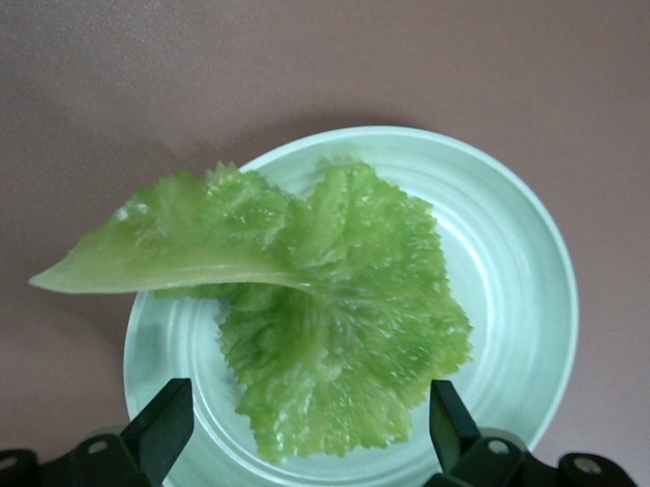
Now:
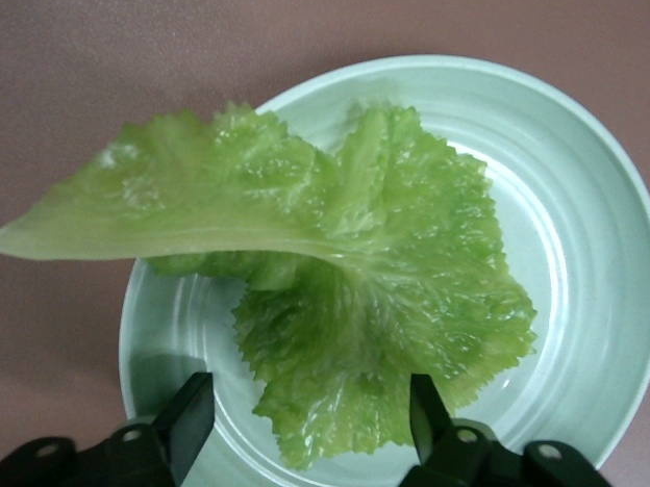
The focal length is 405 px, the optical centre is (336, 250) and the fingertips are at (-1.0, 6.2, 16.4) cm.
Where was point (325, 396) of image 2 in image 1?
[294, 399]
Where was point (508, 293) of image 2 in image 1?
[449, 314]
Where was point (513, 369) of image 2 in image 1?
[454, 375]
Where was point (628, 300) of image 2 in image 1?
[549, 319]
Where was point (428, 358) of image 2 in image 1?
[385, 367]
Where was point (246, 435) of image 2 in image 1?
[227, 430]
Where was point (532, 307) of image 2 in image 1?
[469, 324]
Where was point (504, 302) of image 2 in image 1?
[445, 320]
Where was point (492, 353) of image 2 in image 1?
[437, 361]
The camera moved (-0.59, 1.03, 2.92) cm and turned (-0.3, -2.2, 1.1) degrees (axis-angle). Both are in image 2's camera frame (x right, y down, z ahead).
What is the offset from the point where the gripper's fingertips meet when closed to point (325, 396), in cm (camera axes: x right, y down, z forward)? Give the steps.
Same point in image 1: (294, 399)
Lens distortion: small
Corrected for the turn = (294, 399) rotated by (0.3, 2.2, -1.1) degrees = (313, 397)
Parallax in x = 313 - 325 = -12 px
Pixels from centre = 313 - 336 = -23 px
Depth = (focal length · move right - pixels from centre · move ahead) / parallax = (405 · (-0.59) - (-23) · 2.92) / (-12) = (-238.95 - (-67.16)) / (-12) = -171.79 / (-12) = 14.3 cm
Right of the camera = (x - centre x) · depth / focal length = (325 - 336) · 14.3 / 405 = -0.4 cm
Down from the camera = (y - centre y) · depth / focal length = (396 - 250) · 14.3 / 405 = 5.2 cm
From the fingertips = (right, down, depth) - fingertips = (-0.4, 5.2, 14.3) - (-1.0, 6.2, 16.4) = (0.6, -1.0, -2.1) cm
Between the fingers? maybe
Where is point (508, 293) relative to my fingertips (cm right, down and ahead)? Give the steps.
Same point in image 1: (449, 314)
Lens distortion: small
Corrected for the turn = (449, 314) rotated by (0.3, 2.2, -1.1) degrees = (467, 310)
Parallax in x = 467 - 508 = -41 px
Pixels from centre = 467 - 336 = 131 px
Depth = (focal length · move right - pixels from centre · move ahead) / parallax = (405 · (-0.59) - 131 · 2.92) / (-41) = (-238.95 - 382.52) / (-41) = -621.47 / (-41) = 15.2 cm
Right of the camera = (x - centre x) · depth / focal length = (508 - 336) · 15.2 / 405 = 6.5 cm
Down from the camera = (y - centre y) · depth / focal length = (293 - 250) · 15.2 / 405 = 1.6 cm
From the fingertips = (right, down, depth) - fingertips = (6.5, 1.6, 15.2) - (-1.0, 6.2, 16.4) = (7.5, -4.6, -1.2) cm
Between the fingers? no
